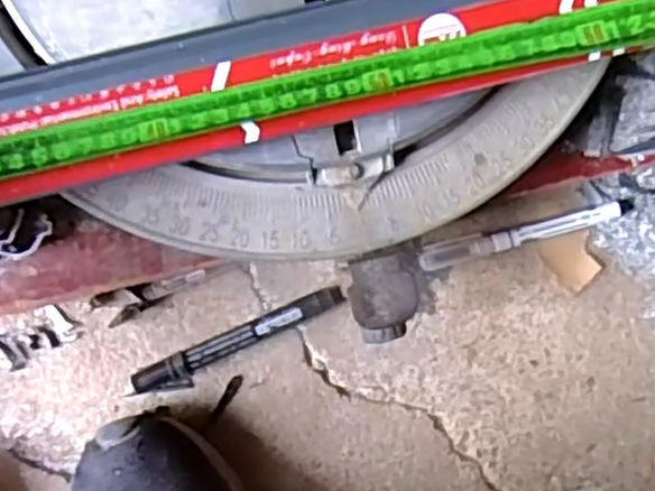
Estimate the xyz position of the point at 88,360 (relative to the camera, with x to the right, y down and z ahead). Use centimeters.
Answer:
(-14.4, 6.9, 48.4)

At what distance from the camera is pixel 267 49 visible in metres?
0.356

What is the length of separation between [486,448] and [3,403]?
30.1 centimetres

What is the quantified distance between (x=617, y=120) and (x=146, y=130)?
0.907ft

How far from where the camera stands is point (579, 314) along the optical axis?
1.700 ft

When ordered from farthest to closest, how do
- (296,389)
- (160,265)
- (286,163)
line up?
(296,389) → (160,265) → (286,163)

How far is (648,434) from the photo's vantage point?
1.739 ft

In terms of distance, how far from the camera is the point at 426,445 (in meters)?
0.515

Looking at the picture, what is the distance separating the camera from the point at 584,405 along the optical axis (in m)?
0.524

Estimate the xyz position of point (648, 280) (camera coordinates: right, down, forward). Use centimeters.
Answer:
(20.9, 2.3, 52.2)

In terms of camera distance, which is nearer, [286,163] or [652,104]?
[286,163]

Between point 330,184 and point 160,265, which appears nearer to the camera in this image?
point 330,184

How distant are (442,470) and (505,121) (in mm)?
236

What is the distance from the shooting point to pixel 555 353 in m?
0.520

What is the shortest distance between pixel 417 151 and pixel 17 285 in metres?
0.230

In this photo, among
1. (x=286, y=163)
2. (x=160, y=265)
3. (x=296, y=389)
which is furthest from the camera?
(x=296, y=389)

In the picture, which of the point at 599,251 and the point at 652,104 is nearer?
the point at 652,104

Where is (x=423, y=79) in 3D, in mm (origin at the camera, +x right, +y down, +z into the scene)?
(43, -74, 356)

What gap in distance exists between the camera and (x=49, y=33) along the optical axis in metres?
0.365

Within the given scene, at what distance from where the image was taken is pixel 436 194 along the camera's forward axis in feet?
1.334

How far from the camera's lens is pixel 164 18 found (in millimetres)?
368

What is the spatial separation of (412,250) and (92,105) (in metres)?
0.224

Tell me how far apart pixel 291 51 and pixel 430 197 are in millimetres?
105
